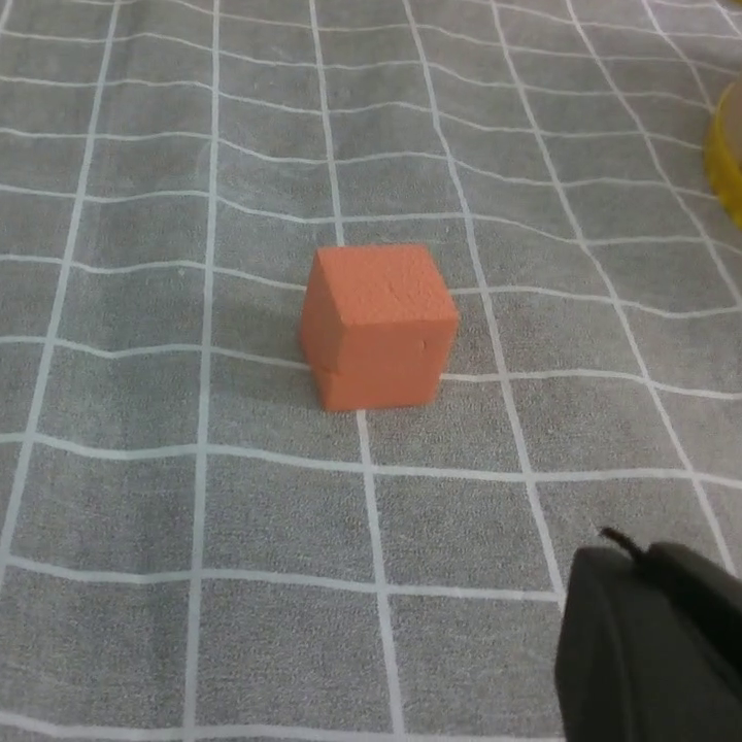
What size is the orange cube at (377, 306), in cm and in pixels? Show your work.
Actual size ~ 4.9 cm
Edges: (375, 245), (382, 409)
Size in the image = sqrt((382 - 375)**2 + (409 - 245)**2) = 164 px
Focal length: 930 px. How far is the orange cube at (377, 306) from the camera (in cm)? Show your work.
Distance from the camera = focal length * actual size / size in the image = 930 * 4.9 / 164 = 27.8 cm
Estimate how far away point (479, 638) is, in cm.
23.2
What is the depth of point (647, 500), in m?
0.27
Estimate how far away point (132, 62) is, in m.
0.42
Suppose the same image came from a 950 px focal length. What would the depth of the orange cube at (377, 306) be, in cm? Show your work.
Distance from the camera = focal length * actual size / size in the image = 950 * 4.9 / 164 = 28.4 cm
